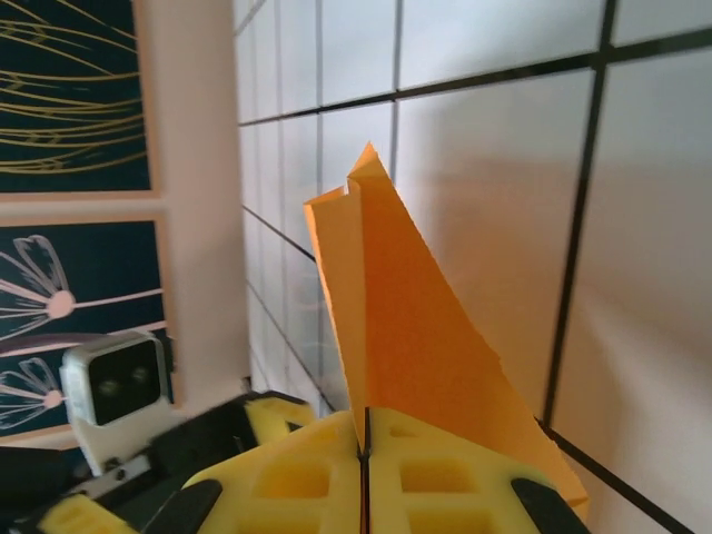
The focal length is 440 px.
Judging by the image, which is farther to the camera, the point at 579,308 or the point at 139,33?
the point at 139,33

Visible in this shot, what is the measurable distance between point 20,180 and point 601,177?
676 mm

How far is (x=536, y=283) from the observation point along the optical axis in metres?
0.13

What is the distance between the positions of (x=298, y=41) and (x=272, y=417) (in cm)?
25.0

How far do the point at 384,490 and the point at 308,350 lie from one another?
297 millimetres

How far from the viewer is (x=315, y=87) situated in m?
0.28

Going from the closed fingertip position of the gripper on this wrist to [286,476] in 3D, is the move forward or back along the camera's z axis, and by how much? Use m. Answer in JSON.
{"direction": "back", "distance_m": 0.022}

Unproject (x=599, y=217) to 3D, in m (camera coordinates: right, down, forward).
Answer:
(0.059, -0.013, 0.106)

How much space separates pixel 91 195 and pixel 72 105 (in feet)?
0.38

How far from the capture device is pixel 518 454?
11.1 centimetres

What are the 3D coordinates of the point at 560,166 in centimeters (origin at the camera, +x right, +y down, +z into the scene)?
(5.4, -2.8, 11.4)

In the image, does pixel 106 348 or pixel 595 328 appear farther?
pixel 106 348

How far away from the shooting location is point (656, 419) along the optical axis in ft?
0.32

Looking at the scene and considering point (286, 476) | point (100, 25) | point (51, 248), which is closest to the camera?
point (286, 476)

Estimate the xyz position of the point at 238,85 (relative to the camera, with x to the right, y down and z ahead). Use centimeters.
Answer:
(-13.9, -22.2, 52.0)

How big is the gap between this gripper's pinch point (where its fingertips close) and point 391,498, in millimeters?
34

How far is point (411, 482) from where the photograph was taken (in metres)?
0.07

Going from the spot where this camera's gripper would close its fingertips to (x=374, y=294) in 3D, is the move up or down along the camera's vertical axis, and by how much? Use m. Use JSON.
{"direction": "up", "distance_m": 0.028}

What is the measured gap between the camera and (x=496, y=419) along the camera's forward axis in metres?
0.11

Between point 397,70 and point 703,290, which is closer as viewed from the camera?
point 703,290

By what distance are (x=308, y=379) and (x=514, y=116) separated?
284 mm

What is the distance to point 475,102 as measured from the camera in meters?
0.14

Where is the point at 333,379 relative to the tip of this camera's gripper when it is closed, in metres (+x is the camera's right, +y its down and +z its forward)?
(-0.018, 0.040, 0.211)

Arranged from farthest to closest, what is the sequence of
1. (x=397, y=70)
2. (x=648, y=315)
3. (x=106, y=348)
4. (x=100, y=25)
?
1. (x=100, y=25)
2. (x=106, y=348)
3. (x=397, y=70)
4. (x=648, y=315)

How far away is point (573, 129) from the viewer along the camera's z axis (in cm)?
11.0

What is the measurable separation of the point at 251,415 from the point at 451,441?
228mm

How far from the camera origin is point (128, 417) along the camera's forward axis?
24.9 centimetres
